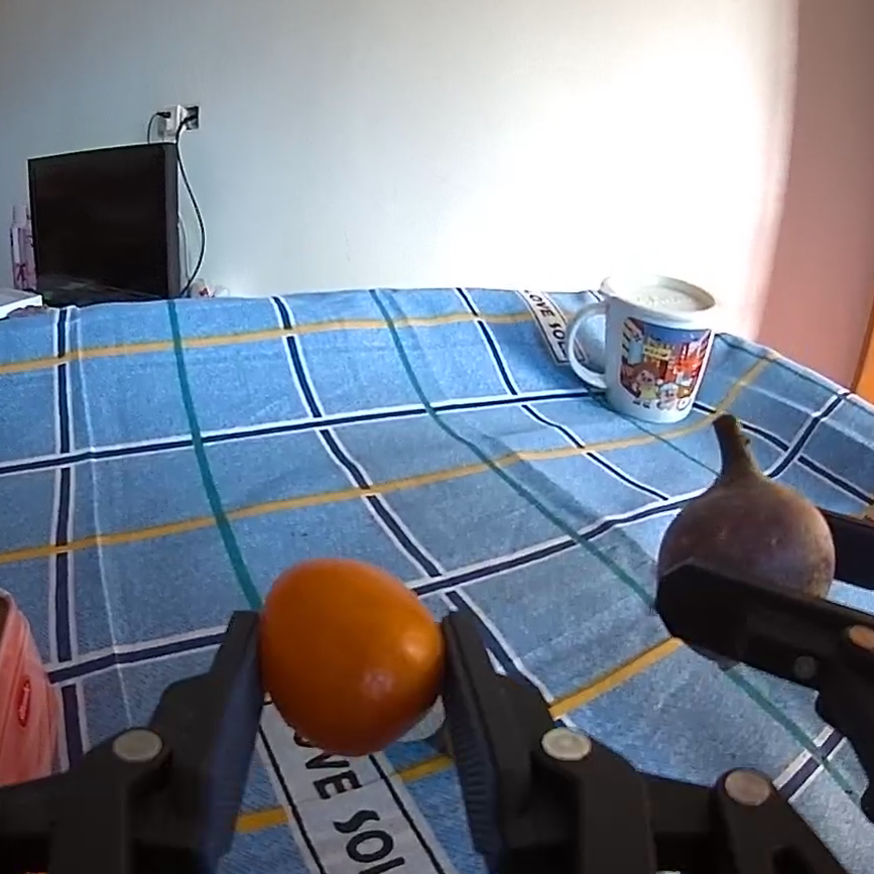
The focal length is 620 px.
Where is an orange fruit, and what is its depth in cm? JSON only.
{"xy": [349, 649], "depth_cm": 10.1}
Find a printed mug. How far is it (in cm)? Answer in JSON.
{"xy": [657, 322], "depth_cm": 39.1}
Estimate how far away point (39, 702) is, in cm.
16.5
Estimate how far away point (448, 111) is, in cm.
112.7
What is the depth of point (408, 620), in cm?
10.7
